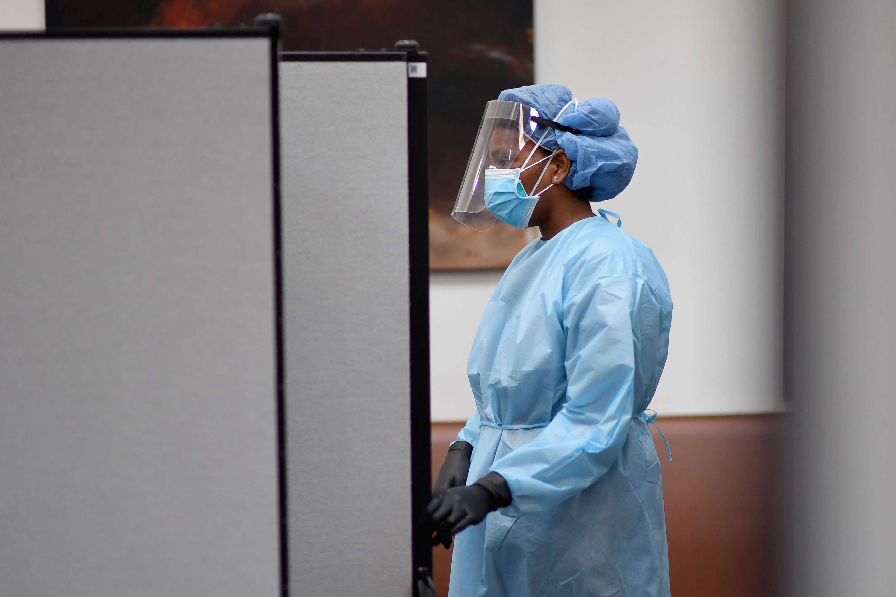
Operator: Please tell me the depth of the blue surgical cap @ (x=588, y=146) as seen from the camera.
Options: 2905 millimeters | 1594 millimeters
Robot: 1594 millimeters
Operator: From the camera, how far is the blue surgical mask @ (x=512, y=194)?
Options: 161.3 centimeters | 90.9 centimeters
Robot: 161.3 centimeters
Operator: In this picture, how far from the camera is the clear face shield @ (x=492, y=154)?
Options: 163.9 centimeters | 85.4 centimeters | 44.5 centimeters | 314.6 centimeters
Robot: 163.9 centimeters
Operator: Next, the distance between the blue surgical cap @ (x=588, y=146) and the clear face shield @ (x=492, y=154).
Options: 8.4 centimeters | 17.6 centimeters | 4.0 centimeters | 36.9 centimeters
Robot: 17.6 centimeters
